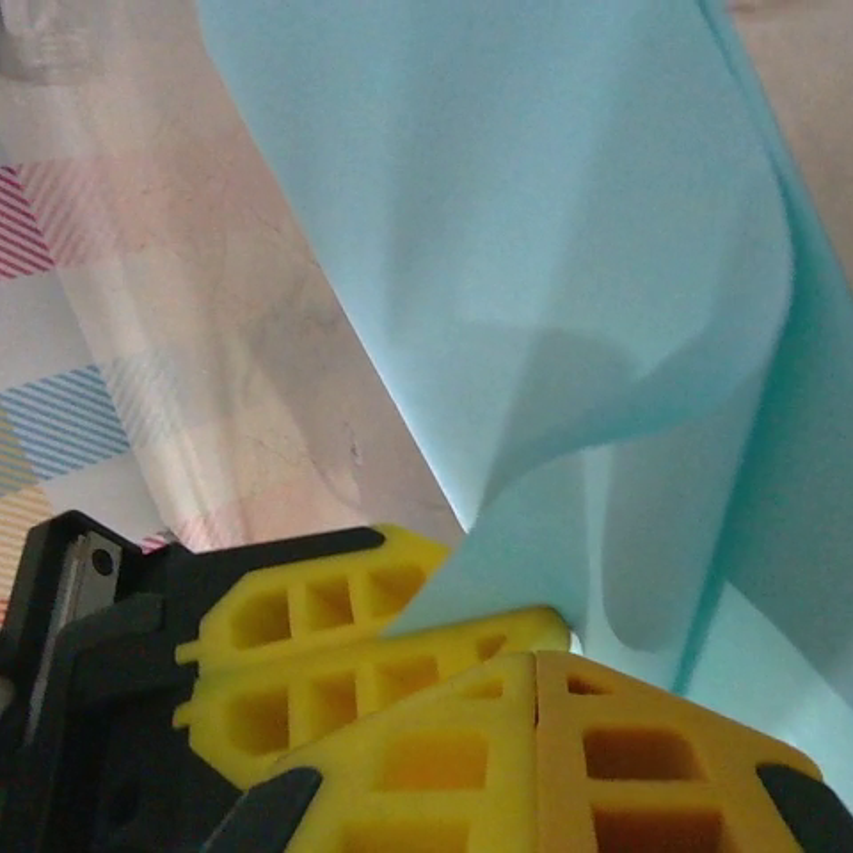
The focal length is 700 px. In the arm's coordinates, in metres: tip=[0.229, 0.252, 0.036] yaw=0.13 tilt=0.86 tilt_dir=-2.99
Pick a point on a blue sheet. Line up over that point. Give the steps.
Blue sheet: at (555, 212)
Where the gripper would land: (646, 616)
Error right in the picture ~ -0.023 m
Error up in the picture ~ 0.056 m
Picture right, in the arm's axes = (cos(yaw), sin(yaw)) = (cos(0.13), sin(0.13)) = (0.992, 0.130)
Picture up, in the arm's axes = (-sin(yaw), cos(yaw)) = (-0.130, 0.992)
Move = error right * picture right + error up * picture up = -0.023 * (0.992, 0.130) + 0.056 * (-0.130, 0.992) = (-0.030, 0.053) m
Target = tip + move = (0.229, 0.252) + (-0.030, 0.053) = (0.199, 0.305) m
Length of the move = sqrt((-0.030)**2 + 0.053**2) = 0.061 m
Lined up already (within 0.02 m)? 0.061 >= 0.02, so no
